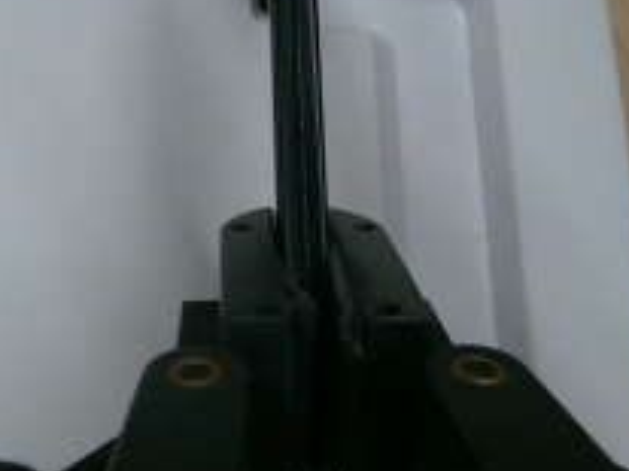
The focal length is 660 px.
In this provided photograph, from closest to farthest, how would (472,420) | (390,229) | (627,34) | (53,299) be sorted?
1. (472,420)
2. (53,299)
3. (390,229)
4. (627,34)

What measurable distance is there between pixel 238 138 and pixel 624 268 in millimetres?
93

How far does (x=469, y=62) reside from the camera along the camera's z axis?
0.164 meters

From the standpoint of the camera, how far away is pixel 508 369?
0.074 m

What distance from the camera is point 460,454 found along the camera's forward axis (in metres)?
0.064

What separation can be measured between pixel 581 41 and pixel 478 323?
0.076 m

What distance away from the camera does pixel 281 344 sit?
0.253ft

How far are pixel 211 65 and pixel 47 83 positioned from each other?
3.4 cm

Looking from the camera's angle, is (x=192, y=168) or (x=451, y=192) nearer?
(x=192, y=168)

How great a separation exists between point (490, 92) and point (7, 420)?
12.7 cm

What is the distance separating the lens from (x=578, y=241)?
0.157 meters

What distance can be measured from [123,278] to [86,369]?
0.018 m

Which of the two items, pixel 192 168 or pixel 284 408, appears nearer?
pixel 284 408

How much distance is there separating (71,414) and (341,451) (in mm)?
59

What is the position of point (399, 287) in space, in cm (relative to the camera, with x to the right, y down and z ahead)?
(1.0, 0.6, 8.5)

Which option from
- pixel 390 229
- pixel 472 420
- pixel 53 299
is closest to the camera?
pixel 472 420

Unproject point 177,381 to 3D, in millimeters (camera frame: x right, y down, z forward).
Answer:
(-15, 15, 69)

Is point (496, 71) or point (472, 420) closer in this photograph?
point (472, 420)

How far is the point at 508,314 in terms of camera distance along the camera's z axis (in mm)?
152

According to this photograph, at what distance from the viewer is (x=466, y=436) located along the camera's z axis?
0.063m

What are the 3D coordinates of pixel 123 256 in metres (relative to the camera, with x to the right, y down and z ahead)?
(-0.037, 0.004, 0.126)

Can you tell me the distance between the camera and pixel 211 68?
0.139 m

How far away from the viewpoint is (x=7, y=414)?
114mm
